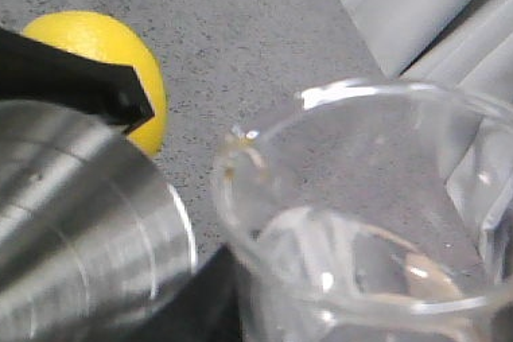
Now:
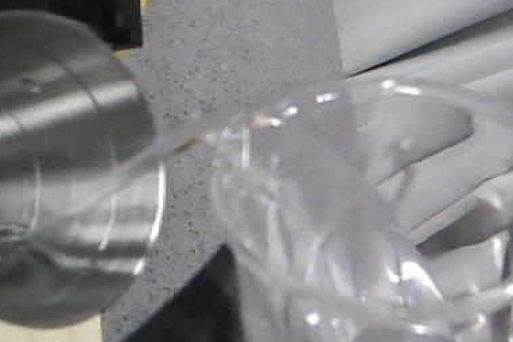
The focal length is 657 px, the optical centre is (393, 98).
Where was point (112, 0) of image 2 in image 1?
[109, 83]
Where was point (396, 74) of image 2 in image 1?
[438, 60]
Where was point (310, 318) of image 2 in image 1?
moved
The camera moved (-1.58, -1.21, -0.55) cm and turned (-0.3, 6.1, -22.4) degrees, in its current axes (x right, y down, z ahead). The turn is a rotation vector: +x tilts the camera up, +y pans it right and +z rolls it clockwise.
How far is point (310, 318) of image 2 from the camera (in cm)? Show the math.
In image 1: it moved, so can't triangulate
Estimated depth ~ 10.6 cm
